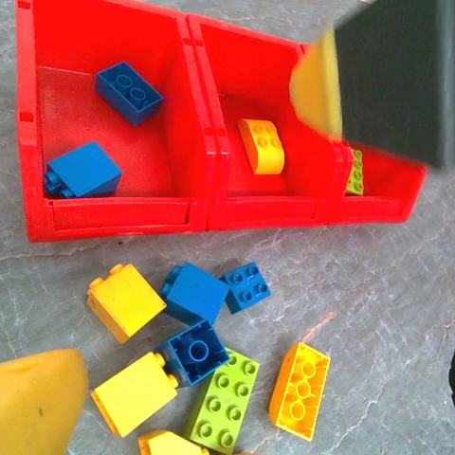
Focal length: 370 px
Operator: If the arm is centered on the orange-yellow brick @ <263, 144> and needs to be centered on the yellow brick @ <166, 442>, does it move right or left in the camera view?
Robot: Left.
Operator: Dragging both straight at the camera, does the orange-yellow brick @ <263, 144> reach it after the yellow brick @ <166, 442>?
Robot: Yes.
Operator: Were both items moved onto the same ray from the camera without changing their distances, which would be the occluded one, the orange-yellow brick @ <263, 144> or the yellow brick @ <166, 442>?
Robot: The orange-yellow brick.
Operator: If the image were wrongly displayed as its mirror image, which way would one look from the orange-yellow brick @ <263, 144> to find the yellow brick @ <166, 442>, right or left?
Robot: Right.
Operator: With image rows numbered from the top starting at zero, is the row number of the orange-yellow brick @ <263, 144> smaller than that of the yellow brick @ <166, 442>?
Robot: Yes.
